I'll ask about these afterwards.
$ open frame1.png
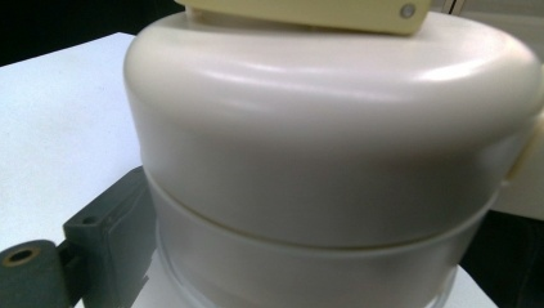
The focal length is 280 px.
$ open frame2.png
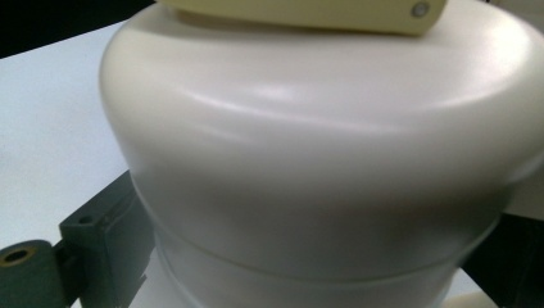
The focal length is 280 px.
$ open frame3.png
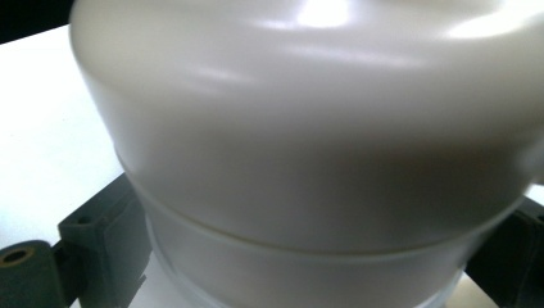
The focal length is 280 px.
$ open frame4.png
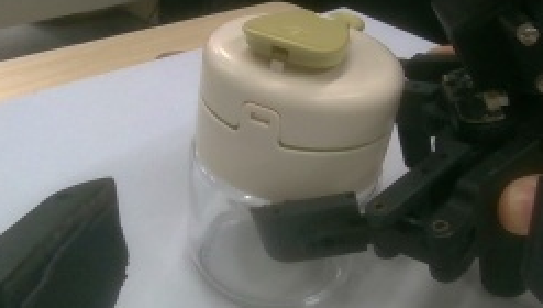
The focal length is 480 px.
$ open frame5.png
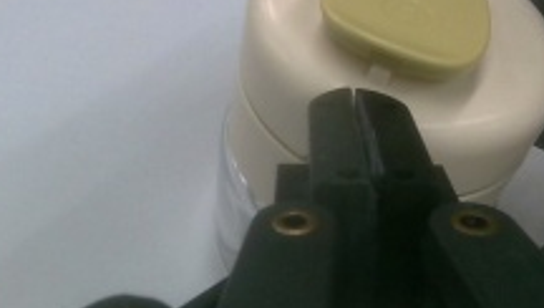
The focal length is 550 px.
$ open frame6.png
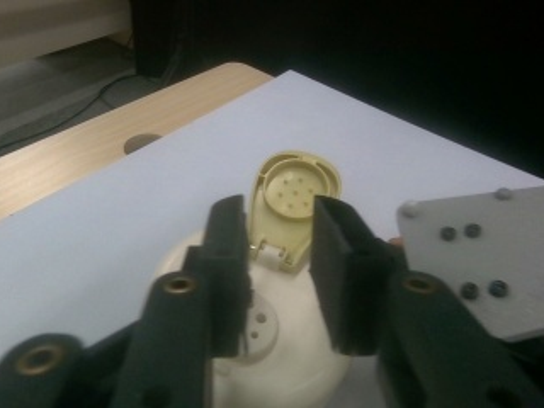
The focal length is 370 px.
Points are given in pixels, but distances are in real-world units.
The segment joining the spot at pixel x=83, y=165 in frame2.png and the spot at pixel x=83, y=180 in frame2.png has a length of 1.5 cm.
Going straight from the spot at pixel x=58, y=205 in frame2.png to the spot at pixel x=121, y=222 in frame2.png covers 13.1 cm.
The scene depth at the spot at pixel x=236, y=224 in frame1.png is 6.0 cm.
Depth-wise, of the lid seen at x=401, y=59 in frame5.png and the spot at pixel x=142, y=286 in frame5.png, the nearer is the lid seen at x=401, y=59 in frame5.png.
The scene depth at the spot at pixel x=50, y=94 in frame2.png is 25.6 cm.
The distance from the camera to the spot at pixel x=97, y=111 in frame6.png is 139.3 cm.
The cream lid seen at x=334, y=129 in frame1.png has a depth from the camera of 4.8 cm.
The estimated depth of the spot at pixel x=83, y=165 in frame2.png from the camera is 18.6 cm.
